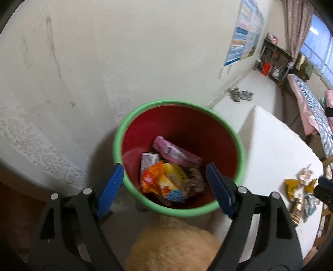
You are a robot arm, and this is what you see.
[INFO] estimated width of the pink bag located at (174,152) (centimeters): 5
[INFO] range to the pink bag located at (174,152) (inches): 14
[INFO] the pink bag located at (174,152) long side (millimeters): 154
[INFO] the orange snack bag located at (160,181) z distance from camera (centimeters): 30
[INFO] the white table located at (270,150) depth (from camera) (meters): 0.26
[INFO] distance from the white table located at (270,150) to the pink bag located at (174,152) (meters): 0.28
